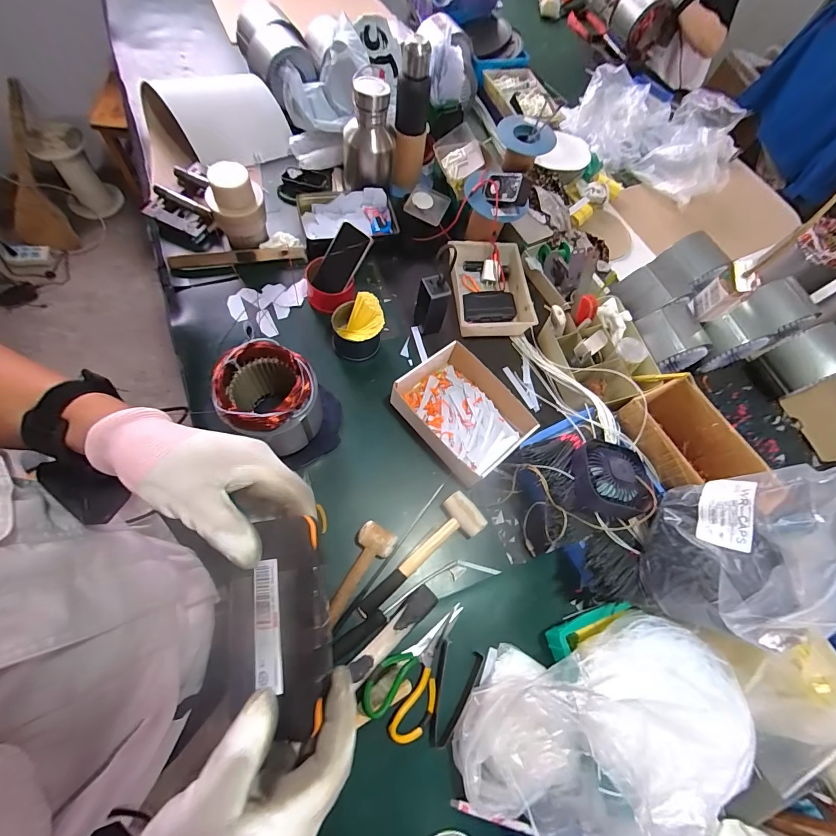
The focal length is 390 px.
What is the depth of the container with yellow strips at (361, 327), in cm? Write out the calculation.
Opposite edges: (358, 292), (357, 362)
True size ~ 14.5 cm
Apparent size = sqrt((358 - 357)**2 + (362 - 292)**2) = 70 px
Depth = focal length * true size / apparent size = 390 * 14.5 / 70 = 80.8 cm
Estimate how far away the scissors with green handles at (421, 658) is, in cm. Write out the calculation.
Opposite edges: (463, 607), (360, 710)
True size ~ 22.6 cm
Apparent size = sqrt((463 - 360)**2 + (710 - 607)**2) = 146 px
Depth = focal length * true size / apparent size = 390 * 22.6 / 146 = 60.4 cm
